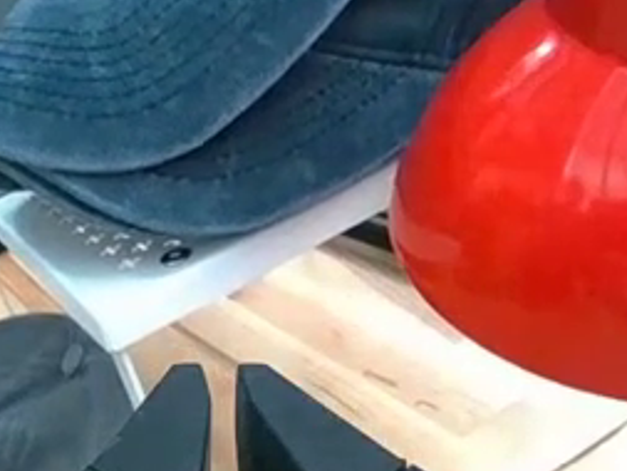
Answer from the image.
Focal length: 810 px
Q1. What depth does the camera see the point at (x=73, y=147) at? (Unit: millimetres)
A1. roughly 213mm

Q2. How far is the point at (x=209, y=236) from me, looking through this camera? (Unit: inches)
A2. roughly 9.4in

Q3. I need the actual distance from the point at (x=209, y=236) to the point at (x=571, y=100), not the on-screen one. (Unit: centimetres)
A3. roughly 10.5cm

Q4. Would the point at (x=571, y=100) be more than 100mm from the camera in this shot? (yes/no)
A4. yes

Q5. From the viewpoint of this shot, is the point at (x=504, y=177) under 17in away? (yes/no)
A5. yes

